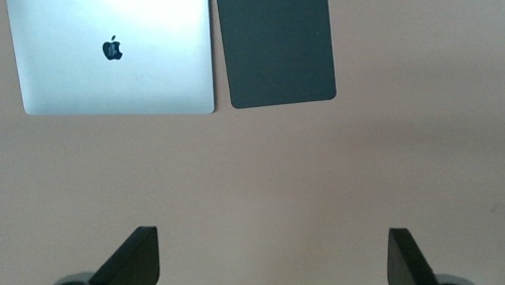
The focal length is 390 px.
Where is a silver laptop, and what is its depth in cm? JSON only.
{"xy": [109, 42], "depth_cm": 58.9}
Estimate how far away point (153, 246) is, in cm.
14.7
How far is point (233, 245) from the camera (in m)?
0.66
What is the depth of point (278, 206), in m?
0.65
